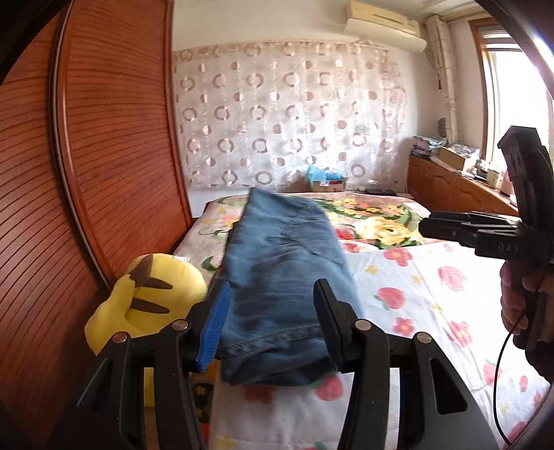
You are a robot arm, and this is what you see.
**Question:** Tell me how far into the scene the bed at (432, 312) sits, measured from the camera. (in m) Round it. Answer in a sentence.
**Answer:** From where the picture was taken, the bed at (432, 312) is about 0.24 m away.

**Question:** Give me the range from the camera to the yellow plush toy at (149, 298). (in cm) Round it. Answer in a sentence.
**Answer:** Measured from the camera, the yellow plush toy at (149, 298) is 37 cm away.

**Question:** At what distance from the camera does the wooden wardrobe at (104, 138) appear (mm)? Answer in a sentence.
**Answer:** The estimated depth of the wooden wardrobe at (104, 138) from the camera is 442 mm.

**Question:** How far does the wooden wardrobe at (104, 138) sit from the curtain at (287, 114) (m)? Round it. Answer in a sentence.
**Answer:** The curtain at (287, 114) and the wooden wardrobe at (104, 138) are 1.51 m apart.

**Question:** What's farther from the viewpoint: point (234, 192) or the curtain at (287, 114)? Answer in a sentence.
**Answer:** From the camera's viewpoint, the farther of point (234, 192) and the curtain at (287, 114) is point (234, 192).

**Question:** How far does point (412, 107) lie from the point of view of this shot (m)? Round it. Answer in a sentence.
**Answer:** Point (412, 107) lies at roughly 1.47 m from the camera.

